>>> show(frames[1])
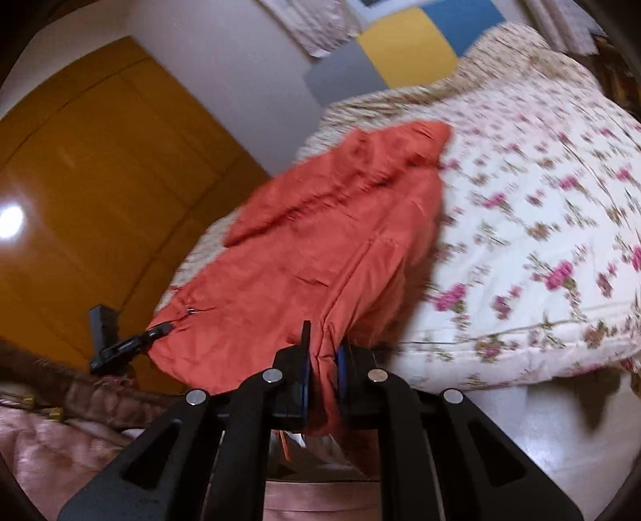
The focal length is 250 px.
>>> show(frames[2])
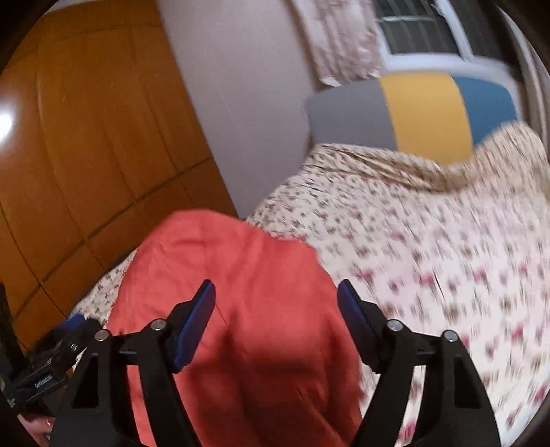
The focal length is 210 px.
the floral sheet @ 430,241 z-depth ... 28.7 cm.
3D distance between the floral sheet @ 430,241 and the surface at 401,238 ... 5.4 cm.
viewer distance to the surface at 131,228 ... 103.3 cm.
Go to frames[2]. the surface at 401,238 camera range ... 32.2 cm.
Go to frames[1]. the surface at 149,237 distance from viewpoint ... 122.8 cm.
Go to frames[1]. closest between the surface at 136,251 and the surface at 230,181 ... The surface at 136,251.
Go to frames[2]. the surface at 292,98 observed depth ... 108.5 cm.
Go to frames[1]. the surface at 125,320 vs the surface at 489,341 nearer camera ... The surface at 489,341.
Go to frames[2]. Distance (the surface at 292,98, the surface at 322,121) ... 41.0 cm.
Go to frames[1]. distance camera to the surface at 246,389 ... 6.9 cm.
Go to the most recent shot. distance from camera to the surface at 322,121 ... 83.6 cm.
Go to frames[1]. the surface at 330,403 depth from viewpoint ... 8.5 cm.
